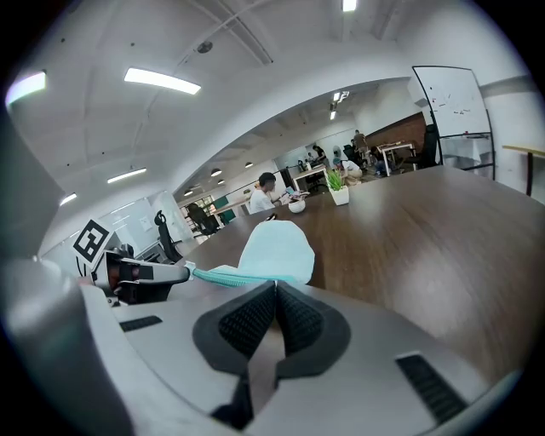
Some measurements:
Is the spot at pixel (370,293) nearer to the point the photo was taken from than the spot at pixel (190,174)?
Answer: Yes.
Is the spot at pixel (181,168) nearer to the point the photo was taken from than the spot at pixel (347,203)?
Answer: No.
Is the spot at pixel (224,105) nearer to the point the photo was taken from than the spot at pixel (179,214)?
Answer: Yes.
